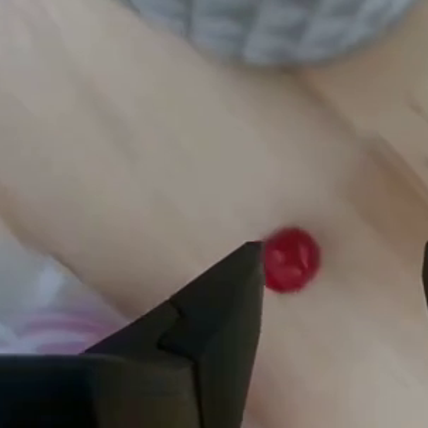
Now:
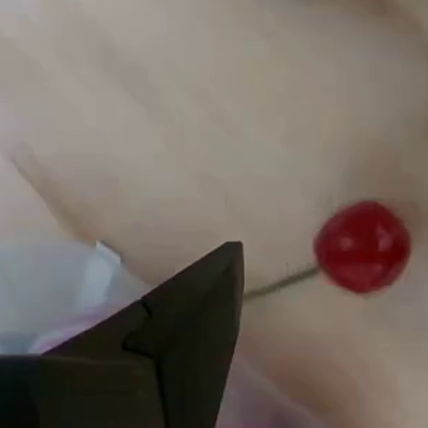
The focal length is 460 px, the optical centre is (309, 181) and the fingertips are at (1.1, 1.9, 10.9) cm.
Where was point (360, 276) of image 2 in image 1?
[286, 279]
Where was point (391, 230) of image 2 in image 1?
[310, 248]
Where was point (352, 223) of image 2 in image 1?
[283, 241]
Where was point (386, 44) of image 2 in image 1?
[315, 125]
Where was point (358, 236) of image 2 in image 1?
[286, 250]
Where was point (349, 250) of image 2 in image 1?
[279, 260]
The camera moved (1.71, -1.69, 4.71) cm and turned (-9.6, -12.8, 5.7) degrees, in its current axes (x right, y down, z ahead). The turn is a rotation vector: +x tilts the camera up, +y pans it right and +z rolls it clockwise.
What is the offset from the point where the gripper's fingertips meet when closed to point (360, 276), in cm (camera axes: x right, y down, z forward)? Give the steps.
In image 1: (286, 279)
Lens distortion: small
Corrected for the turn = (286, 279) rotated by (9.6, 12.8, -5.7) degrees = (395, 198)
Shift in y = 198 − 276 = -78 px
Pixels from centre = 198 − 181 = 17 px
Depth = (focal length × move down − pixels from centre × move ahead) ÷ shift = (460 × (-1.69) − 17 × 4.71) ÷ (-78) = (-777.4 − 80.07) ÷ (-78) = -857.47 ÷ (-78) = 11.0 cm
Right of the camera = (x − centre x) × depth ÷ focal length = (360 − 309) × 11.0 ÷ 460 = 1.2 cm
Down from the camera = (y − centre y) × depth ÷ focal length = (276 − 181) × 11.0 ÷ 460 = 2.3 cm
Offset = (right, down, depth) − fingertips = (1.2, 2.3, 11.0) − (1.1, 1.9, 10.9) = (0.1, 0.4, 0.1) cm
Would the fingertips close on that exact spot? yes
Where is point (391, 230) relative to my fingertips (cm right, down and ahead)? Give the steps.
In image 1: (310, 248)
Lens distortion: small
Corrected for the turn = (310, 248) rotated by (9.6, 12.8, -5.7) degrees = (417, 165)
Shift in y = 165 − 230 = -65 px
Pixels from centre = 165 − 181 = -16 px
Depth = (focal length × move down − pixels from centre × move ahead) ÷ shift = (460 × (-1.69) − (-16) × 4.71) ÷ (-65) = (-777.4 − (-75.36)) ÷ (-65) = -702.04 ÷ (-65) = 10.8 cm
Right of the camera = (x − centre x) × depth ÷ focal length = (391 − 309) × 10.8 ÷ 460 = 1.9 cm
Down from the camera = (y − centre y) × depth ÷ focal length = (230 − 181) × 10.8 ÷ 460 = 1.2 cm
Offset = (right, down, depth) − fingertips = (1.9, 1.2, 10.8) − (1.1, 1.9, 10.9) = (0.8, -0.7, -0.1) cm
Would the fingertips close on that exact spot? yes
